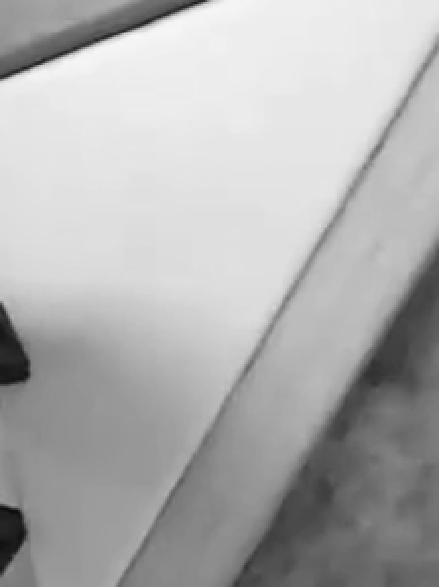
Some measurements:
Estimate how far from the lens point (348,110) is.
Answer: about 11.0 centimeters
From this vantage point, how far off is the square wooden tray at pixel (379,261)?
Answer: about 10.6 centimeters
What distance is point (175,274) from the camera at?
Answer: about 11.5 centimeters
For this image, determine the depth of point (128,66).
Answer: about 12.0 centimeters
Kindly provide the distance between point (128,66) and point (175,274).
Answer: about 2.5 centimeters
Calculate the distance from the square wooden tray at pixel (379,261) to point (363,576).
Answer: about 3.5 centimeters
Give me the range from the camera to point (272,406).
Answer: about 10.9 centimeters
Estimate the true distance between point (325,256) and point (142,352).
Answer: about 2.3 centimeters
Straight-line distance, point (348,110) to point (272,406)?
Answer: about 3.2 centimeters
